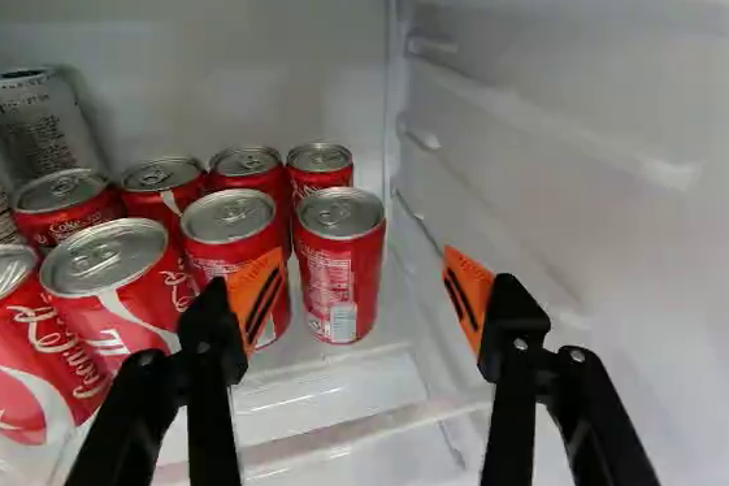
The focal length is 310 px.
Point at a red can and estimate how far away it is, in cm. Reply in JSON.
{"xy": [341, 220], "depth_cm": 18.7}
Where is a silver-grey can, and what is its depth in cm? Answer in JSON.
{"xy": [29, 105], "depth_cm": 22.8}
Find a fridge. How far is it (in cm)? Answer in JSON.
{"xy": [530, 53], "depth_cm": 17.5}
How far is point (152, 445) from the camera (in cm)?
10.1
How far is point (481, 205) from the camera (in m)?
0.237
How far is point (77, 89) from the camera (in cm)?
28.2
